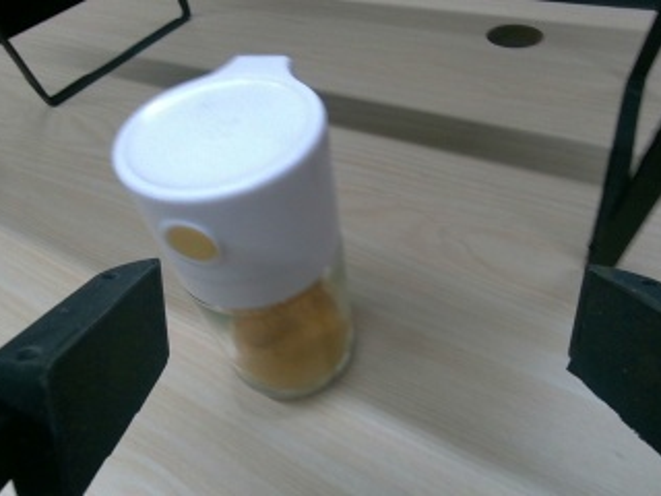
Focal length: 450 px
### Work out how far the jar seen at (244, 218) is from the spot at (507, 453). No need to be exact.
Roughly 15 centimeters in a straight line.

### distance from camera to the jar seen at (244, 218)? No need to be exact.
13 centimeters, roughly.

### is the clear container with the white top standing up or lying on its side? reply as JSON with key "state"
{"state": "upright"}

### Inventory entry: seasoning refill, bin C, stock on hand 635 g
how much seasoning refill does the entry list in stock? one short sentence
The entry lists 635 g in stock.

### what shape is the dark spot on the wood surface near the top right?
It looks round, seen as an oval from this angle.

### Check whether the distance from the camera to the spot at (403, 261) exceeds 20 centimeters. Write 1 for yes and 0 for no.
1

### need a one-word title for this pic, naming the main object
Jar

